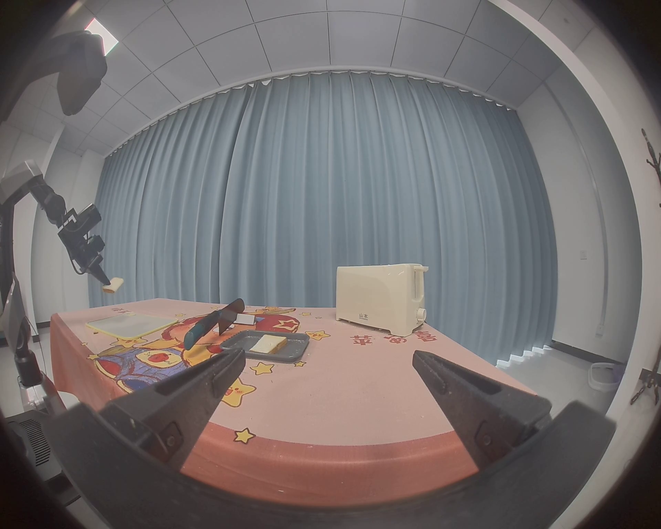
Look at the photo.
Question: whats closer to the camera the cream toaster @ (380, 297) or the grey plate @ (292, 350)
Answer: That's the grey plate.

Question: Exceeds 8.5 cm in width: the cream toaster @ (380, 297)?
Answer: Yes

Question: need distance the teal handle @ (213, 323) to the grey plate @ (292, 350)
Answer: I get 16.9 cm.

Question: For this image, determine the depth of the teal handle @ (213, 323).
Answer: Maybe 31.2 cm.

